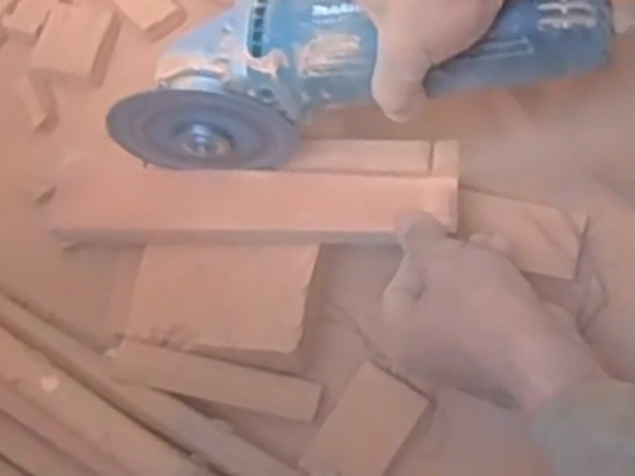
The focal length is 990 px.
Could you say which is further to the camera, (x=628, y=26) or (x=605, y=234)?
(x=605, y=234)

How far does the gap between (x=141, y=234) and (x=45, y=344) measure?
0.081 metres

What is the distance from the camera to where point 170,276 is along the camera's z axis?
594 mm

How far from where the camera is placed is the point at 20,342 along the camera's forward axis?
1.877 feet

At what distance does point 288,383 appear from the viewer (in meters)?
0.595

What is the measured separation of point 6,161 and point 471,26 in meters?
0.355

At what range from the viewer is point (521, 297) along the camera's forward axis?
481mm

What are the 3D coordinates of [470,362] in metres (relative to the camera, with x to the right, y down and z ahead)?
(0.077, 0.062, 0.492)

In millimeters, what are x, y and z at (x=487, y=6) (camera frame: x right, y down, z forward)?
(81, -111, 466)

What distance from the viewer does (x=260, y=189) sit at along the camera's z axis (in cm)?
58.2

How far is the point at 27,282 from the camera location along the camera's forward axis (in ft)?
2.144

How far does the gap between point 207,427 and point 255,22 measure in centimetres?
22.5

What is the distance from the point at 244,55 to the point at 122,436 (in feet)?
0.685

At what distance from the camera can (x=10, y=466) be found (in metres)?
0.582

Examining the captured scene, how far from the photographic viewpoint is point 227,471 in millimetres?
557

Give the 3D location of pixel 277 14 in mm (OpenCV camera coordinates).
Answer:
(-20, -118, 526)

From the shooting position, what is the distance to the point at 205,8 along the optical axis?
2.329ft

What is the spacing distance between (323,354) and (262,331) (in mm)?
52

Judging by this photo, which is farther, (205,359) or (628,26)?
(205,359)

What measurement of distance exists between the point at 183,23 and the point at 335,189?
0.682 feet
